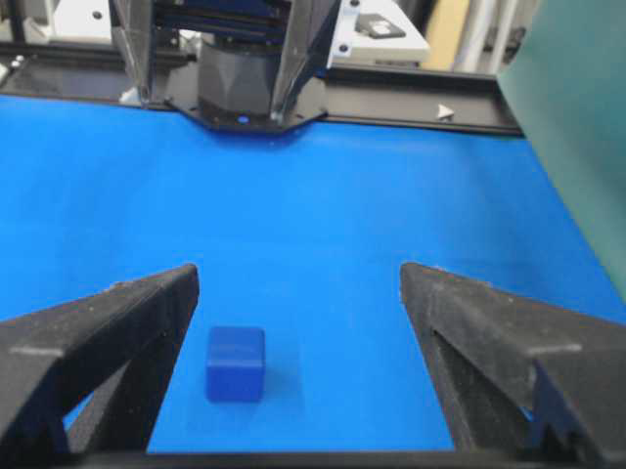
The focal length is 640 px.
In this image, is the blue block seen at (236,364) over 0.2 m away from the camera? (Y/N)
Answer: Y.
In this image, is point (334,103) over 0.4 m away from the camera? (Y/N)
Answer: Y.
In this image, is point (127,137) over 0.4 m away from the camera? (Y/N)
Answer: Y.
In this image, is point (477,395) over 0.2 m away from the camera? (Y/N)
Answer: N.
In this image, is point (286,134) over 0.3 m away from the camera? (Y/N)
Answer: Y.
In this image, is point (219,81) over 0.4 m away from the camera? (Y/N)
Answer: Y.
